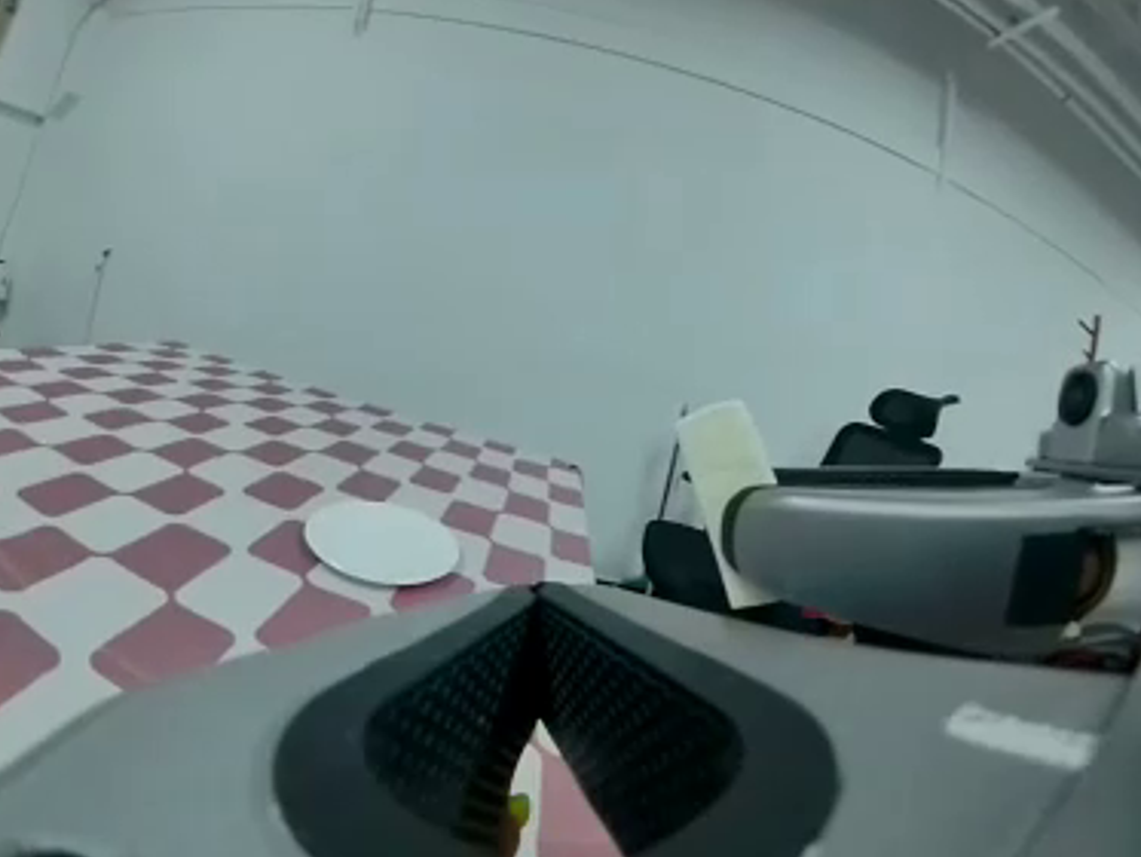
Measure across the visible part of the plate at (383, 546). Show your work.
Actual size ≈ 15.5 cm
Edges: (302, 536), (461, 552)
Apparent size = sqrt((461 - 302)^2 + (552 - 536)^2) = 160 px
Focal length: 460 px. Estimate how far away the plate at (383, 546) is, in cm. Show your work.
Distance from the camera = focal length * actual size / apparent size = 460 * 15.5 / 160 = 44.6 cm
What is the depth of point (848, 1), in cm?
147.8
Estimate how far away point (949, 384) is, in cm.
159.3
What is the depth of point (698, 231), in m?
1.616
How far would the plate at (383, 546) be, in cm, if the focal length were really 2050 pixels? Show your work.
Distance from the camera = focal length * actual size / apparent size = 2050 * 15.5 / 160 = 198.6 cm
